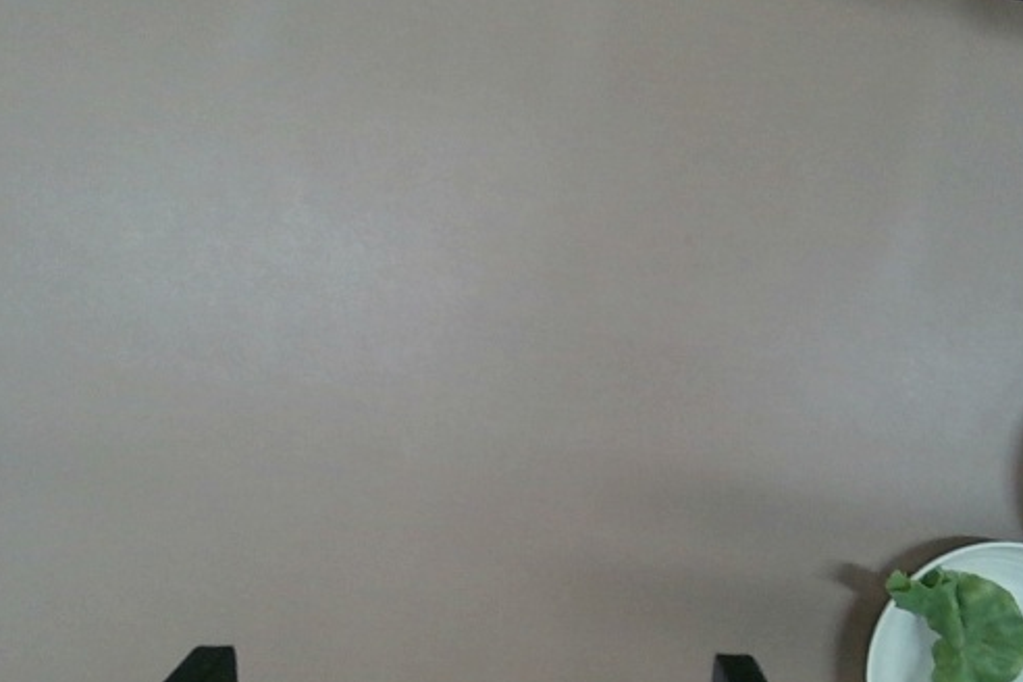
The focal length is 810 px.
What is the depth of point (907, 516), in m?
0.617
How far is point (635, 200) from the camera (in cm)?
61.1
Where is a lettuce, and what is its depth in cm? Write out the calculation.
Position in the image: (984, 649)
Endpoints: (932, 647), (1019, 609)
Apparent size = √((1019 − 932)² + (647 − 609)²) = 95 px
True size ≈ 7.2 cm
Depth = focal length × true size ÷ apparent size = 810 × 7.2 ÷ 95 = 61.4 cm
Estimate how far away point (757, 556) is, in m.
0.617
